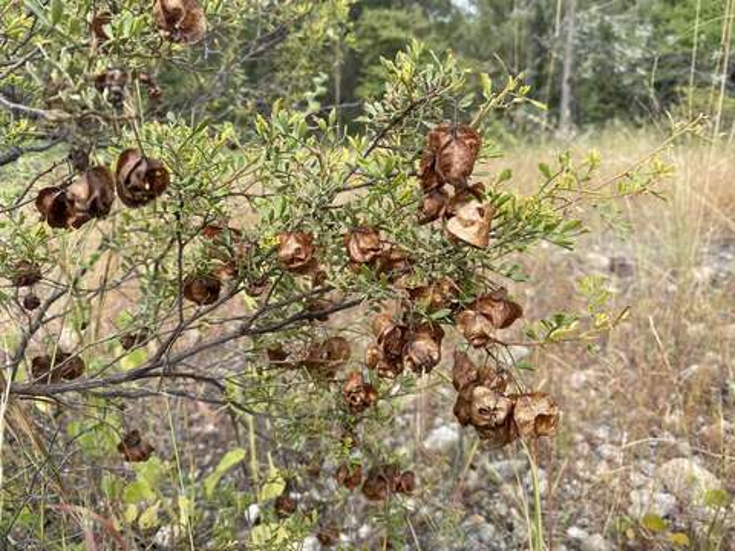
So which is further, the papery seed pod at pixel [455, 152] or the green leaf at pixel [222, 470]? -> The green leaf is more distant.
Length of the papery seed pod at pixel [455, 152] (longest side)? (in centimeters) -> Looks like 1.8 cm.
